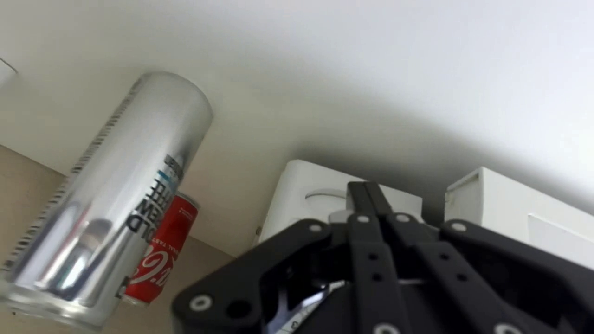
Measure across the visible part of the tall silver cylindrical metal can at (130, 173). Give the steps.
Physical span ≈ 15.0 cm
Endpoints: (39, 316), (190, 82)
Apparent span = √((190 - 39)² + (316 - 82)²) = 278 px
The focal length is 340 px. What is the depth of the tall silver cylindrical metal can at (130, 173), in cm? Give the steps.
Depth = focal length · physical span / apparent span = 340 · 15.0 / 278 = 18.3 cm
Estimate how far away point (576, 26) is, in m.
0.14
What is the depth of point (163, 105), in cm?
21.2
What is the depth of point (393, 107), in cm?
19.9
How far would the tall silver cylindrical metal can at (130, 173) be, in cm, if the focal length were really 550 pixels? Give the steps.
Depth = focal length · physical span / apparent span = 550 · 15.0 / 278 = 29.7 cm
